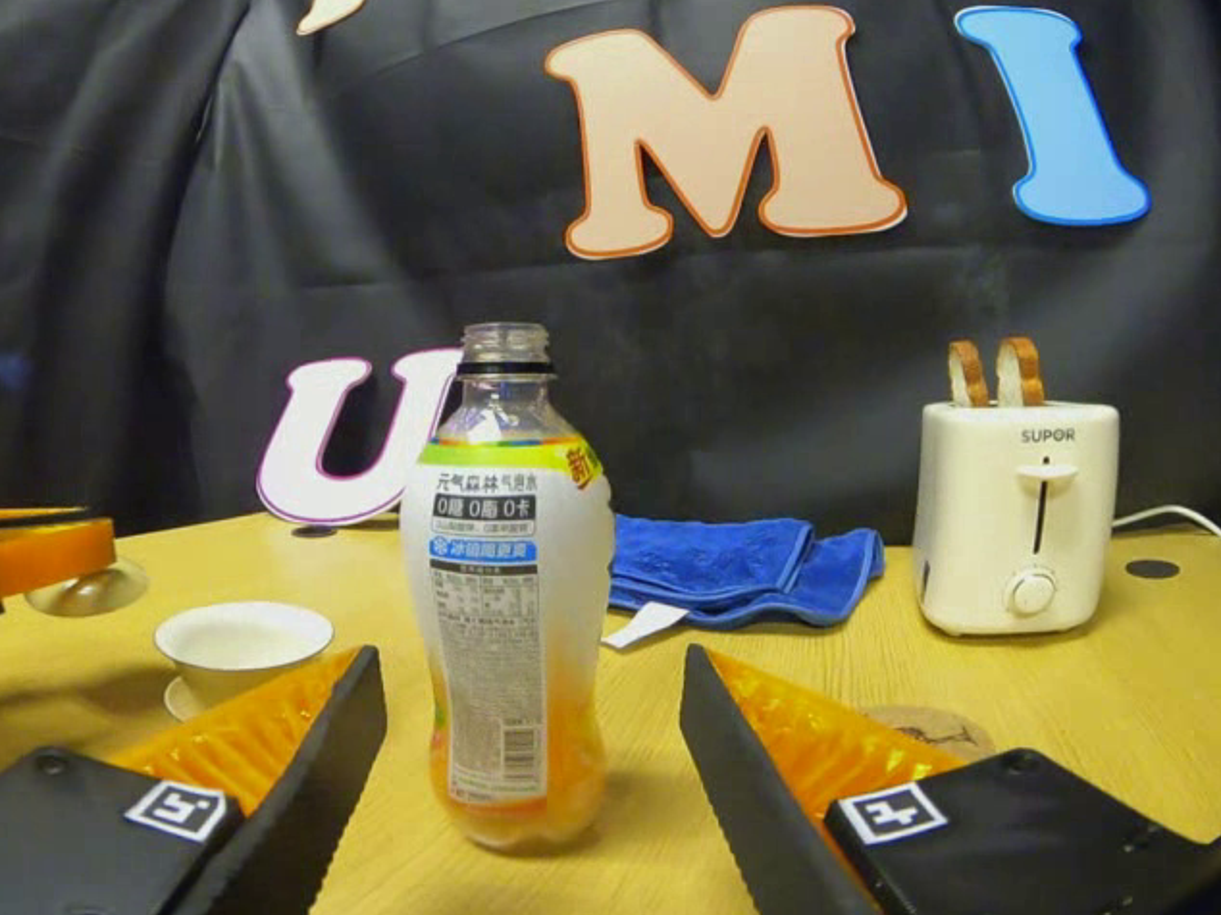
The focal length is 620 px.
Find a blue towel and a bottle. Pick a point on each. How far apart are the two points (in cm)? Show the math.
Blue towel: pixel (832, 571), depth ~ 47.3 cm
Bottle: pixel (509, 517), depth ~ 14.6 cm
Gap across the image ~ 29.3 cm
Depth gap = 47.3 - 14.6 = 32.7 cm
Straight-line distance = sqrt(gap across the image**2 + depth gap**2) = sqrt(29.3**2 + 32.7**2) = 43.9 cm
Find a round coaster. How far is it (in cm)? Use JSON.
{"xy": [927, 725], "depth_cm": 22.0}
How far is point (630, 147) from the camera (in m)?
0.677
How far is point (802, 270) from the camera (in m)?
0.603
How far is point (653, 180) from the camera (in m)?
0.671
